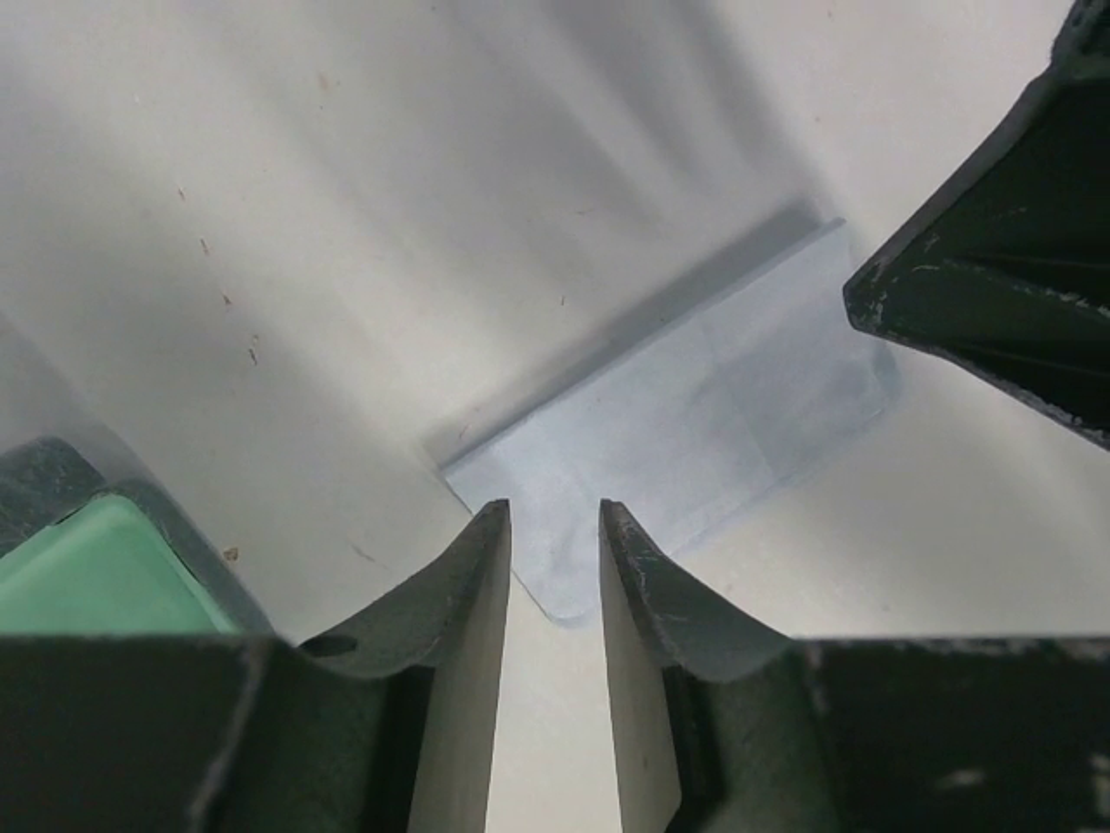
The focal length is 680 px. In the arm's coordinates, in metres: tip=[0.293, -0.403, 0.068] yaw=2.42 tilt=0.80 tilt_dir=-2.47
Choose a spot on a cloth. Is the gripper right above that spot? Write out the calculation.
Cloth: pixel (694, 417)
Where the gripper would land: (524, 465)
Offset right in the image: about 0.053 m
Offset up in the image: about 0.013 m
Image right, in the arm's axes = (cos(yaw), sin(yaw)) = (cos(2.42), sin(2.42)) = (-0.751, 0.661)
Image up, in the arm's axes = (-sin(yaw), cos(yaw)) = (-0.661, -0.751)
Move = offset right * image right + offset up * image up = 0.053 * (-0.751, 0.661) + 0.013 * (-0.661, -0.751) = (-0.048, 0.025) m
Target = tip + move = (0.293, -0.403) + (-0.048, 0.025) = (0.245, -0.378) m
Length of the move = sqrt((-0.048)^2 + 0.025^2) = 0.054 m
Lined up (within 0.02 m)? 0.054 >= 0.02, so no
